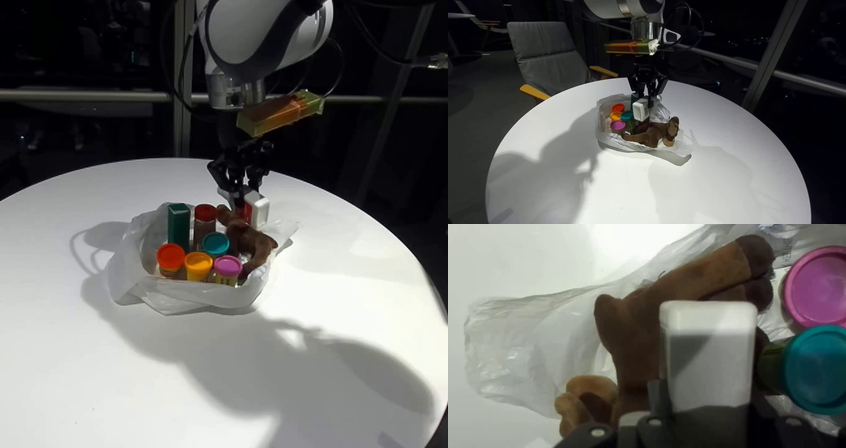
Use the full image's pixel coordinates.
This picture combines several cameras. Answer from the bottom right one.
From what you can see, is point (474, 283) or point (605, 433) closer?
point (605, 433)

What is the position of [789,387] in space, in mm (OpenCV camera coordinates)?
(76, 28, 211)

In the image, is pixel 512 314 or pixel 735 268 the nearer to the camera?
pixel 735 268

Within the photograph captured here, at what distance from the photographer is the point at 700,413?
0.489 ft

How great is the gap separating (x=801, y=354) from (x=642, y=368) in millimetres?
98

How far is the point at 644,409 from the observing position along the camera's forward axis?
10.15 inches

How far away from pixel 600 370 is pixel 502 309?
3.58 inches

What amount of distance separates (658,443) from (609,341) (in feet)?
0.50

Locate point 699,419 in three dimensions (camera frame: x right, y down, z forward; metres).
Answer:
(0.020, 0.032, 0.149)

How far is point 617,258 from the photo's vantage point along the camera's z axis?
1.006ft

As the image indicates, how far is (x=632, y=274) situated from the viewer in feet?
0.88

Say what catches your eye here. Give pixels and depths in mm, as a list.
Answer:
- white box (708, 365): 147 mm

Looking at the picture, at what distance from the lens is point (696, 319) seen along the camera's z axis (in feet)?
0.48

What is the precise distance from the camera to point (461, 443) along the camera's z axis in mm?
352

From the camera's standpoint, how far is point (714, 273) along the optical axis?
0.817 feet

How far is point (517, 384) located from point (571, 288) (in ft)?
0.29

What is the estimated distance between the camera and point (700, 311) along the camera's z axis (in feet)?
0.48

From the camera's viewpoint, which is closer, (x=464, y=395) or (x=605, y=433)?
(x=605, y=433)
